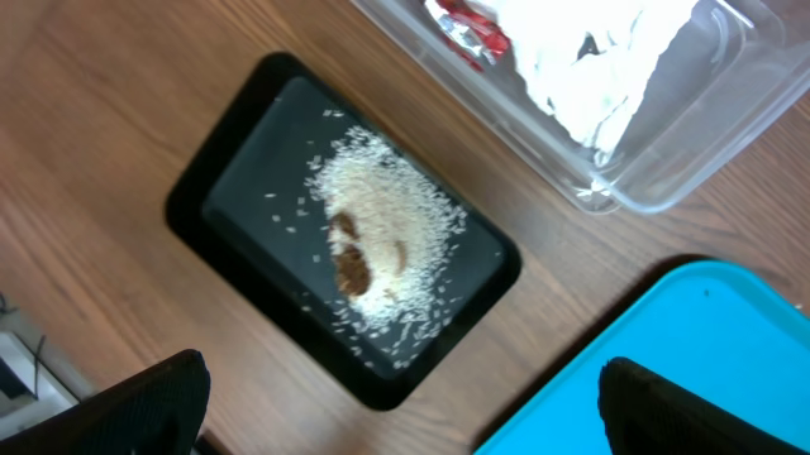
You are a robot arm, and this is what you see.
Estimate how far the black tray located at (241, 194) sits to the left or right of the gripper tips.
left 15.5 centimeters
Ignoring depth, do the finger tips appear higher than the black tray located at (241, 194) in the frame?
no
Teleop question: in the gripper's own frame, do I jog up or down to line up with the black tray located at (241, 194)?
down
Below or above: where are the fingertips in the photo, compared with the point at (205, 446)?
above
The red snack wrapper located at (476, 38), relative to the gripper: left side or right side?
right
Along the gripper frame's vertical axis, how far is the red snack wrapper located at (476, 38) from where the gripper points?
up 6.6 centimeters
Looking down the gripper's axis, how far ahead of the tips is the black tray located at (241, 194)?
28.7 centimeters
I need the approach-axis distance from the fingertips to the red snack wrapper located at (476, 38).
25.1 centimeters
